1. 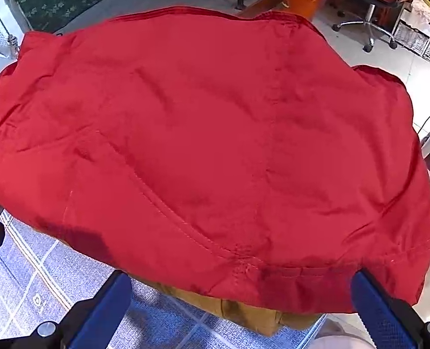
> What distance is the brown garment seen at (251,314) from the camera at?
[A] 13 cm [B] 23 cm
[B]
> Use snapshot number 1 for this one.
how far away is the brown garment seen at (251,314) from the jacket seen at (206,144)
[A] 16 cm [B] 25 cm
[A]
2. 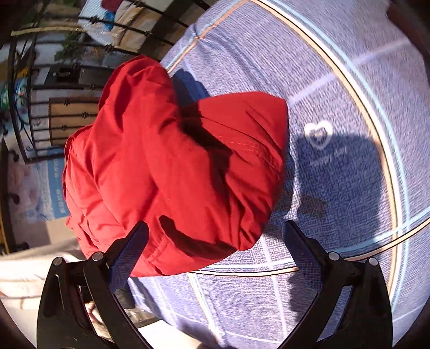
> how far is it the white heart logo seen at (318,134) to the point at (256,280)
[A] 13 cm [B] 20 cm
[B]
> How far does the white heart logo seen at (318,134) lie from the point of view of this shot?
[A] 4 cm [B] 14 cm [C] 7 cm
[B]
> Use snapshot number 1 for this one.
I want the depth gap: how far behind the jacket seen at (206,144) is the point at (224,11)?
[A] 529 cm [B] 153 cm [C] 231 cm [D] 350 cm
[B]
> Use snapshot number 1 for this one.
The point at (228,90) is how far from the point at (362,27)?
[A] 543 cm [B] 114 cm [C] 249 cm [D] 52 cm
[C]
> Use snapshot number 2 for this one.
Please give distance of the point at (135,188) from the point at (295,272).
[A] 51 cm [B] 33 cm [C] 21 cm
[C]
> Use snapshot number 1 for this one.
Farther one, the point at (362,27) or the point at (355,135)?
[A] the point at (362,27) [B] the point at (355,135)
[A]
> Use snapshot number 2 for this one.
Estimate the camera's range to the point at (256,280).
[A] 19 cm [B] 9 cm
[A]
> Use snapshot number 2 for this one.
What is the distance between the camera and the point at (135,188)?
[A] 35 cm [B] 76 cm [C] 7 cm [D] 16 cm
[D]
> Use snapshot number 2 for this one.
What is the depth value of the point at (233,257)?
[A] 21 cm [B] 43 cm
[A]
